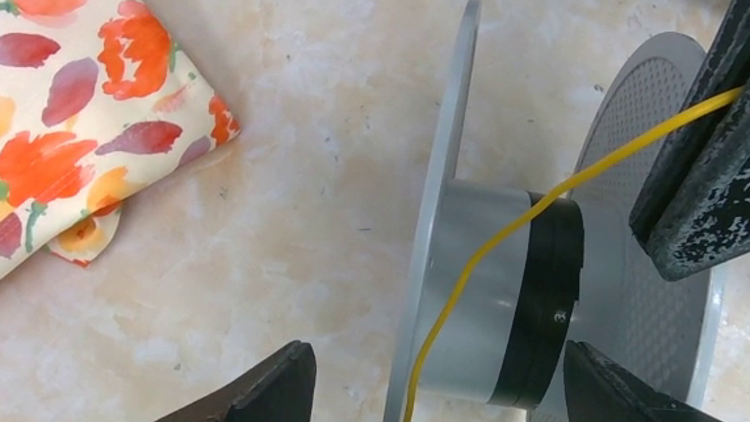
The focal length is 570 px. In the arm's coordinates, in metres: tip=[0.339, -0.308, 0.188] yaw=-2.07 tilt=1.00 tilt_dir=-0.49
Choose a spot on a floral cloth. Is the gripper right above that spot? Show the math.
Floral cloth: at (45, 101)
Spot straight below the gripper: (441, 356)
Gap right in the image ≈ -0.188 m
Gap up in the image ≈ 0.119 m
Image right, in the arm's axes = (cos(yaw), sin(yaw)) = (cos(-2.07), sin(-2.07)) = (-0.479, -0.878)
Image up, in the arm's axes = (-sin(yaw), cos(yaw)) = (0.878, -0.479)
Move = gap right × image right + gap up × image up = -0.188 × (-0.479, -0.878) + 0.119 × (0.878, -0.479) = (0.195, 0.108) m
Goal = tip + move = (0.339, -0.308) + (0.195, 0.108) = (0.534, -0.200) m
Length of the move = √(0.195² + 0.108²) = 0.223 m
Lined up (within 0.02 m)? 0.223 ≥ 0.02, so no
